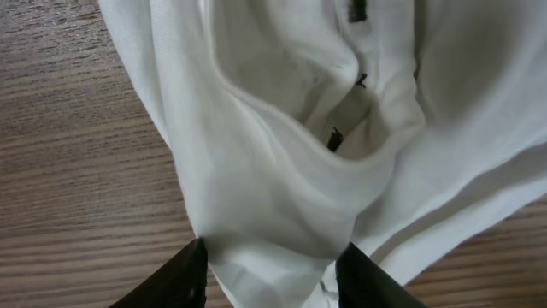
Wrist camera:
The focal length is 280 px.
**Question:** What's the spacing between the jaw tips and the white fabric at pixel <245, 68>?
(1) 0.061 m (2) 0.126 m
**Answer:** (1) 0.061 m

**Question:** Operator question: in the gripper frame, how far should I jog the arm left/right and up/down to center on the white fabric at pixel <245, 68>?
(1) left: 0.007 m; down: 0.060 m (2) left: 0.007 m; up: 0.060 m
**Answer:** (2) left: 0.007 m; up: 0.060 m

